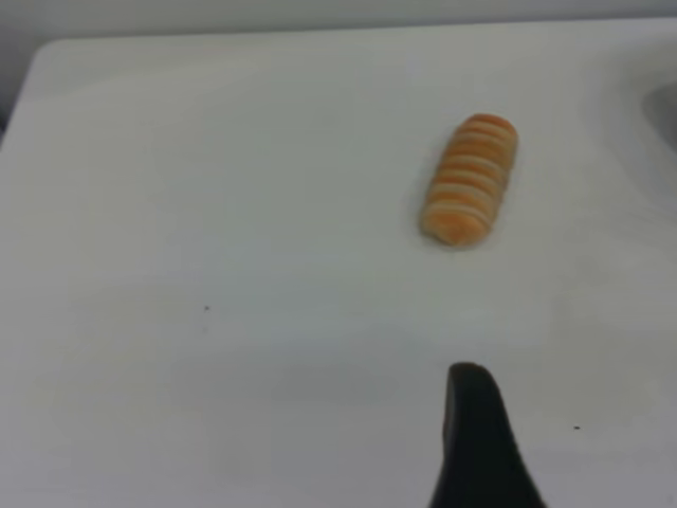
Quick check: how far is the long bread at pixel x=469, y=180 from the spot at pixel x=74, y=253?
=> roughly 34.6 cm
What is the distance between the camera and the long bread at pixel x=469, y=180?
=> roughly 56.1 cm
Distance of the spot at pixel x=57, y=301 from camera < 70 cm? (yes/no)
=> yes
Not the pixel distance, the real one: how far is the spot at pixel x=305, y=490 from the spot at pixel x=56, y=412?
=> roughly 19.4 cm
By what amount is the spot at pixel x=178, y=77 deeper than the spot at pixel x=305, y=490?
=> roughly 23.6 cm
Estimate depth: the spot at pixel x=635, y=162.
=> roughly 62.5 cm
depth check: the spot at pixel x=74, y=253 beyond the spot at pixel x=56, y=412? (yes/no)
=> yes
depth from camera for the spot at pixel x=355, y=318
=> roughly 52.9 cm
